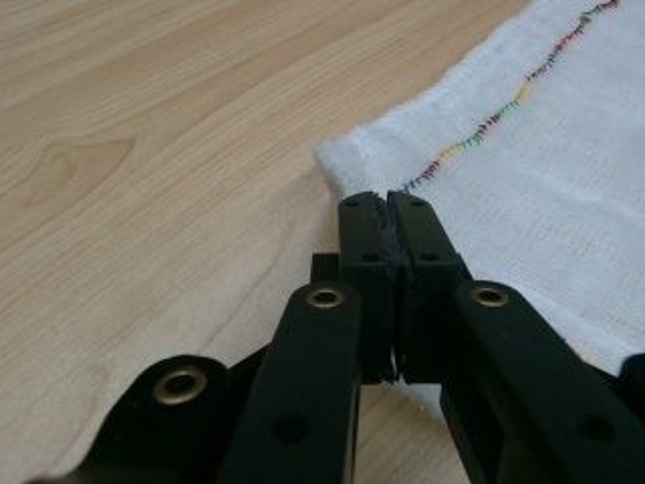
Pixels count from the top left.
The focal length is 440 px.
estimated depth of point (x=140, y=263) (cm):
13.1
Euclidean point (x=333, y=101)–point (x=19, y=412) (cm):
13.4
point (x=643, y=134) distance to camera (cm):
15.9
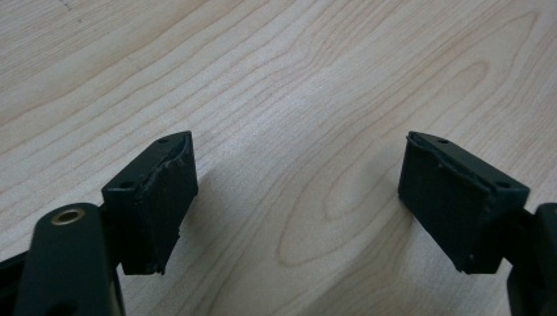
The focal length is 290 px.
estimated depth of point (x=424, y=100) (cm):
11.8
Euclidean point (x=170, y=192)–point (x=424, y=100) (cm):
10.5
point (x=413, y=298) distance to camera (cm):
8.7
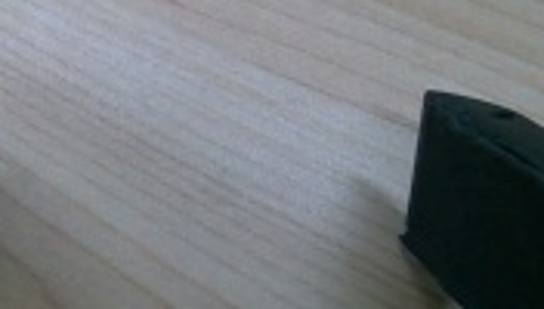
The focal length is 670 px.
estimated depth of point (x=159, y=140) (cm):
11.1
Euclidean point (x=335, y=143)–point (x=323, y=261) (cm):
2.0
point (x=323, y=261) distance to camera (cm):
10.8
